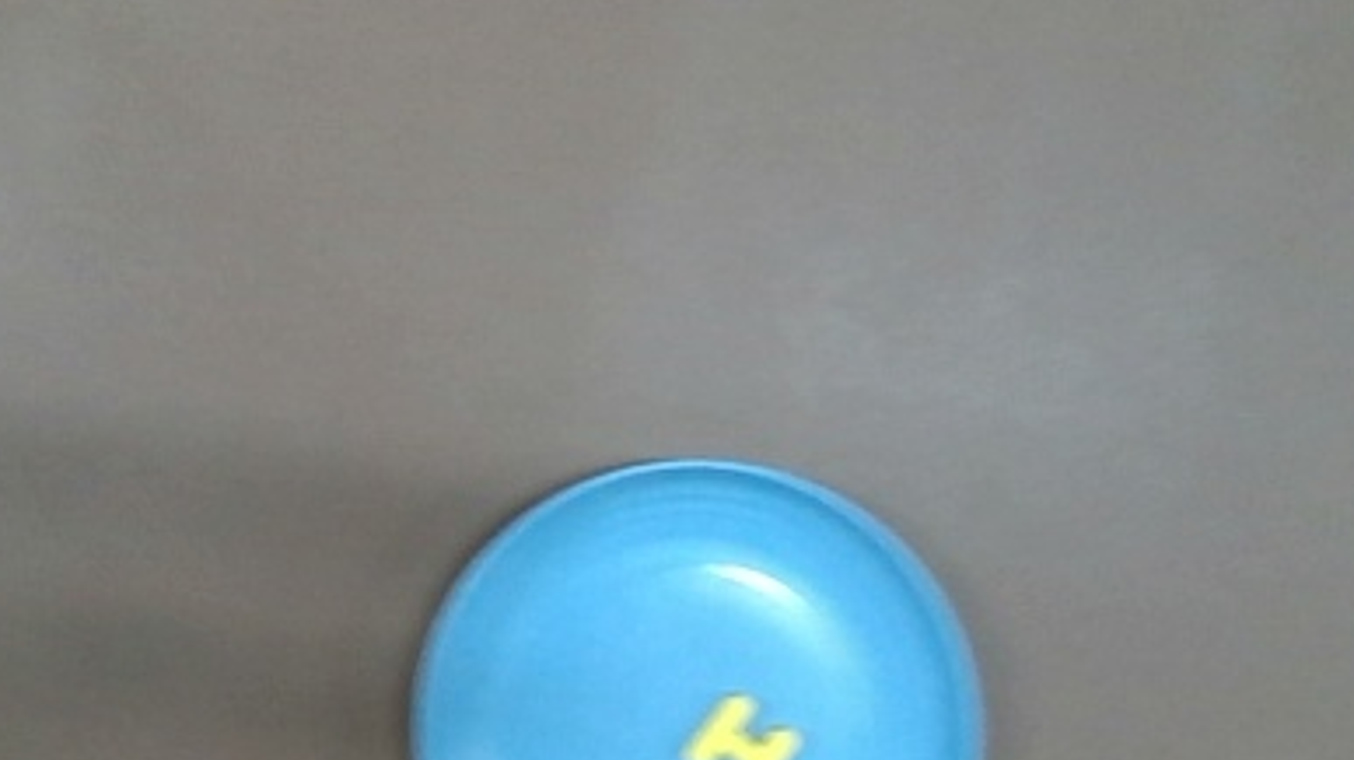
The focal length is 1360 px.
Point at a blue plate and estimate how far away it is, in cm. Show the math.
Pixel: (701, 726)
Edge pixels: (414, 735), (981, 735)
Apparent size = 981 - 414 = 567 px
Actual size: about 20.0 cm
Depth = focal length * actual size / apparent size = 1360 * 20.0 / 567 = 48.0 cm
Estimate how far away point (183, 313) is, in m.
0.509
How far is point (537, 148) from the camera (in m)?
0.497
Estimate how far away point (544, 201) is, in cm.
49.8
